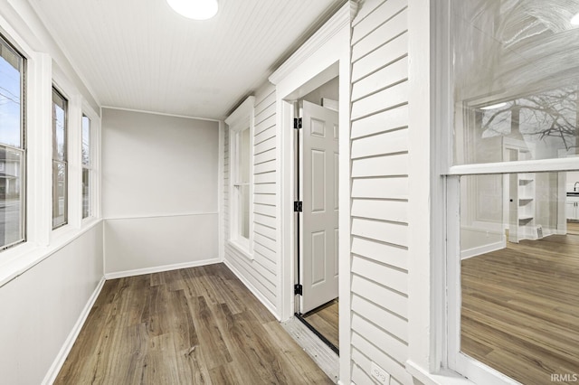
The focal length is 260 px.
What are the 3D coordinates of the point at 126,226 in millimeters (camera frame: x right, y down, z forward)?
(-2387, 496, 3869)

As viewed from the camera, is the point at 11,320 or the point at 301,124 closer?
the point at 11,320

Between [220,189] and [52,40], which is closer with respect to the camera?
[52,40]

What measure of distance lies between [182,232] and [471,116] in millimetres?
4121

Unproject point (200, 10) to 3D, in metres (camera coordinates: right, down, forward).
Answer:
(-0.55, -1.12, 1.63)

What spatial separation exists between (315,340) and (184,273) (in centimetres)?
251

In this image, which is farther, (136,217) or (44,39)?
(136,217)

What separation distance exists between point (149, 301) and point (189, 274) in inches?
36.5

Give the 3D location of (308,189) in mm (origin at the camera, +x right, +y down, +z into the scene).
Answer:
(180, -31, 2576)

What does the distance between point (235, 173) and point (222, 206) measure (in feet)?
2.51

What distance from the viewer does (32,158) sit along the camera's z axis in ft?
5.49

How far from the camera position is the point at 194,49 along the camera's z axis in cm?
216

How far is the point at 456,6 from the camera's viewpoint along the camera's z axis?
1098 millimetres

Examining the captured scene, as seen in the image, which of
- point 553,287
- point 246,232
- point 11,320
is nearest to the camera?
point 553,287

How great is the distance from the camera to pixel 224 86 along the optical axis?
2984 mm

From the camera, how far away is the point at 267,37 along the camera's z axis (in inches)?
79.4

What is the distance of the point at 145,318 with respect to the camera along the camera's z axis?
261 cm

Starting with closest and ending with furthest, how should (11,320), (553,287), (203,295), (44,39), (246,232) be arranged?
1. (553,287)
2. (11,320)
3. (44,39)
4. (203,295)
5. (246,232)

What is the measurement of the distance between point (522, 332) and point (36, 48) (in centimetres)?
297

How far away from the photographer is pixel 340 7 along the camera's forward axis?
1.70 metres

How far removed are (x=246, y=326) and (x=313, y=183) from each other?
58.6 inches

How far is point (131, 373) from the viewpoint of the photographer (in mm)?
1844

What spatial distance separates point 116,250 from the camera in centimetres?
380
